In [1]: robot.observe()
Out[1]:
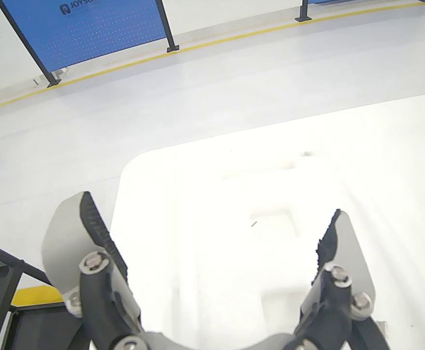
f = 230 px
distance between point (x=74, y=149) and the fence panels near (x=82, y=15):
1.48 meters
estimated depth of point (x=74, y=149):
1.72 meters
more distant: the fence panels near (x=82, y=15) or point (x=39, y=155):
the fence panels near (x=82, y=15)
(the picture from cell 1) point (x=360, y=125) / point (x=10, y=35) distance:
3.27 meters
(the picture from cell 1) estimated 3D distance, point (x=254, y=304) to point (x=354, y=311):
0.12 meters
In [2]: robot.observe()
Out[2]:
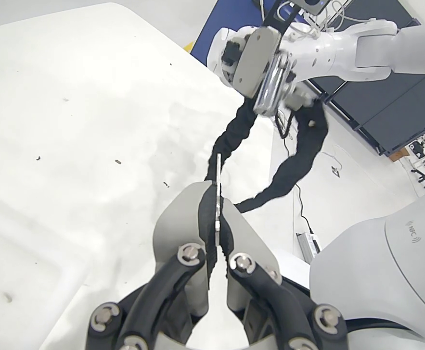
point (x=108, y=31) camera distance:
0.57 meters
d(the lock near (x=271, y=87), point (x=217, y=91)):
0.52 meters
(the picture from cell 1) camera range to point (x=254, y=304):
0.18 meters
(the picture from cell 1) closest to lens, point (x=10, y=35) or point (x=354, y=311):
point (x=354, y=311)
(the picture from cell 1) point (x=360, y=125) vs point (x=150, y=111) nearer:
point (x=360, y=125)
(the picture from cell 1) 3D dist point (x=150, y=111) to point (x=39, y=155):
0.92 meters
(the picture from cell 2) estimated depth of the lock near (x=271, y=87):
0.21 meters
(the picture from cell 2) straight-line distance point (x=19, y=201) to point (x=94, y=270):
0.12 meters
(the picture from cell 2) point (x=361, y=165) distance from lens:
3.37 meters
